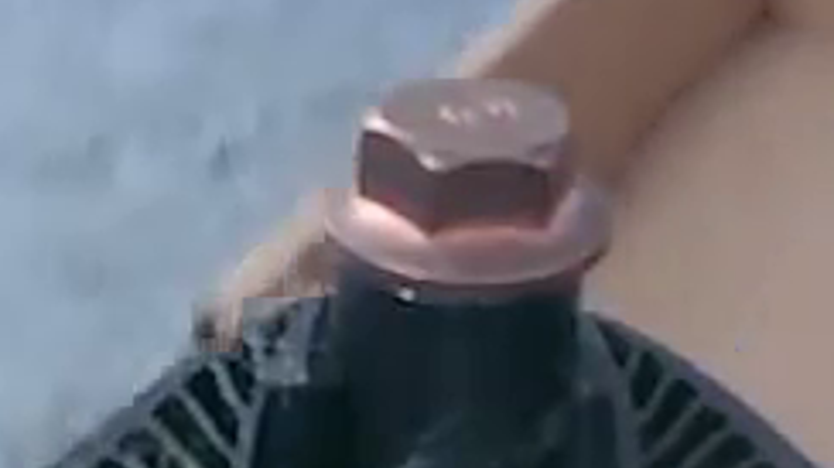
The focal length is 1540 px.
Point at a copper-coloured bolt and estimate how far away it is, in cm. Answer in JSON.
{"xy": [473, 203], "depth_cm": 10.8}
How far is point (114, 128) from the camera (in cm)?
29.3
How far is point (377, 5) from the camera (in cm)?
32.3
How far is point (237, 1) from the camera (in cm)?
32.6
